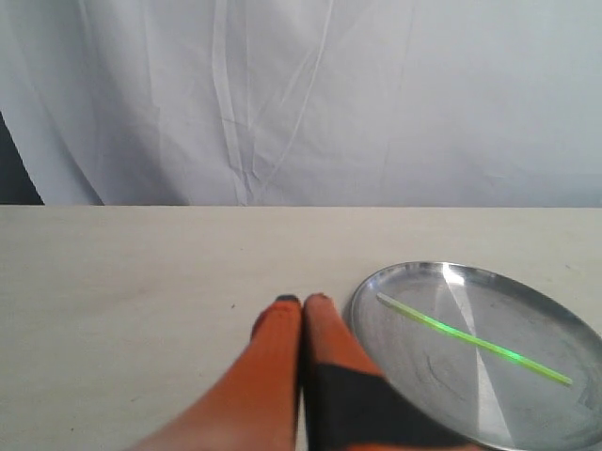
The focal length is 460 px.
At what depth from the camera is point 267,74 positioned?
28.87 inches

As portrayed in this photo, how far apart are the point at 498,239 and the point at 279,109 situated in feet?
1.301

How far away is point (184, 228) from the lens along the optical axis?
1.998ft

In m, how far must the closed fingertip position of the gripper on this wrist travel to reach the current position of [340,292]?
0.412

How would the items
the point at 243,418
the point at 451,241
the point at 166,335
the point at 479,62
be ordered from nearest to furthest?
the point at 243,418
the point at 166,335
the point at 451,241
the point at 479,62

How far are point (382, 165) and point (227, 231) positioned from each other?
37.3cm

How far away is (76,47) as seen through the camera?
0.651 metres

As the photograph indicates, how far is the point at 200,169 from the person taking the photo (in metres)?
0.785

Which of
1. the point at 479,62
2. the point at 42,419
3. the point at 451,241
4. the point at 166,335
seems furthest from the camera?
the point at 479,62

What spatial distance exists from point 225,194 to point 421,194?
38.6 cm

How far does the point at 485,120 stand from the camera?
2.830 ft

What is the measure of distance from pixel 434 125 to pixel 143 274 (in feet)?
1.907

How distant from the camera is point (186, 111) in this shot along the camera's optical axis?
0.731 metres

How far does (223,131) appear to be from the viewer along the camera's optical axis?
0.762 metres

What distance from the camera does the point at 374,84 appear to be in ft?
2.579

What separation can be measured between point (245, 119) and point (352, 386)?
0.712m

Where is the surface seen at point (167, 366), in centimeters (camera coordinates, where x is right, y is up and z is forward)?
(-11.4, -14.0, 40.2)

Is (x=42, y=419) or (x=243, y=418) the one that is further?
(x=42, y=419)

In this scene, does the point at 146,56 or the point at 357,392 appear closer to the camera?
the point at 357,392

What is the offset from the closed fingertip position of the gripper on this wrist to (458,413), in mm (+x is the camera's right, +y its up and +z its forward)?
(130, -142, 268)

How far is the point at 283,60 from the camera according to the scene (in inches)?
28.69

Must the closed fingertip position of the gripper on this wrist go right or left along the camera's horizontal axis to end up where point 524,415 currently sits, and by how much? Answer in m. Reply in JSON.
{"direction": "right", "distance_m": 0.189}

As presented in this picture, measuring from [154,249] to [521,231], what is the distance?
0.550 m

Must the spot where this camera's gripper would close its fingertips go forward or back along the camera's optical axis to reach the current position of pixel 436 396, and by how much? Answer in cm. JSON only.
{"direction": "forward", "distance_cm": 28.0}

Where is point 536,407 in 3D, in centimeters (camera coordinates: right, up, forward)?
(20.6, -17.6, 40.7)

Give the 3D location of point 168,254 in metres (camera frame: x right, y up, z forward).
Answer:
(-0.156, -0.059, 0.552)

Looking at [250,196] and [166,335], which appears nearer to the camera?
[166,335]
